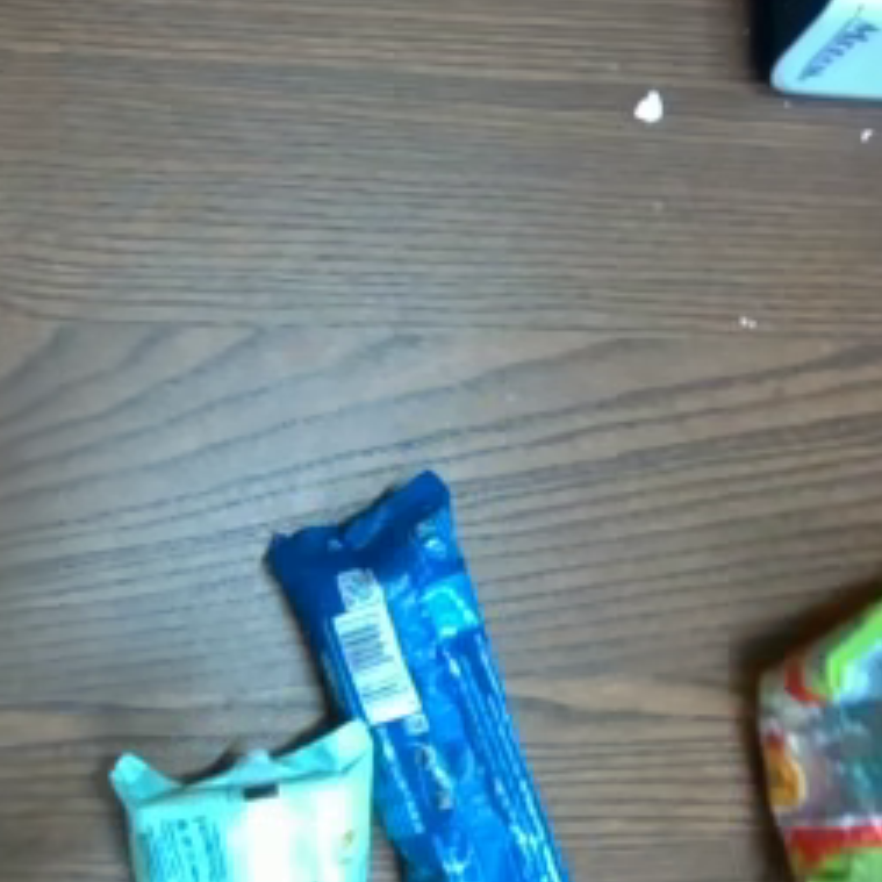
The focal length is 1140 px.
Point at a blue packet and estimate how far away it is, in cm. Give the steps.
Pixel: (371, 576)
Opposite edges: (381, 817), (526, 767)
Size in pixels = sqrt((526 - 381)^2 + (817 - 767)^2) = 153 px
Physical size ≈ 4.8 cm
Distance = focal length * physical size / size in pixels = 1140 * 4.8 / 153 = 35.8 cm
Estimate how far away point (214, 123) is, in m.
0.377
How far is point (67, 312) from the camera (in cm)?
36.5
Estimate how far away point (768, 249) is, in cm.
41.4
